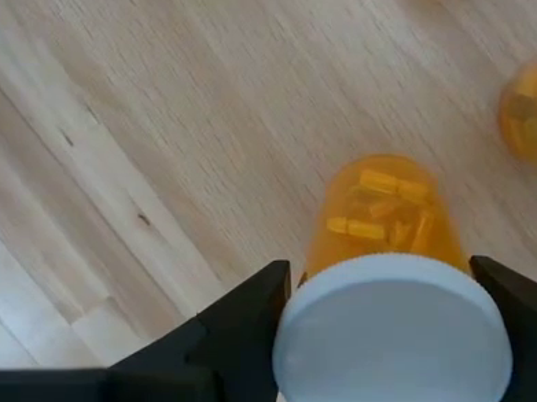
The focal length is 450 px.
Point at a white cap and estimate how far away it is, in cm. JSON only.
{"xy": [393, 349], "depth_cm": 8.5}
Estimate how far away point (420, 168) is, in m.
0.142
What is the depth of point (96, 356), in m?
0.338
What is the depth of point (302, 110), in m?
0.146
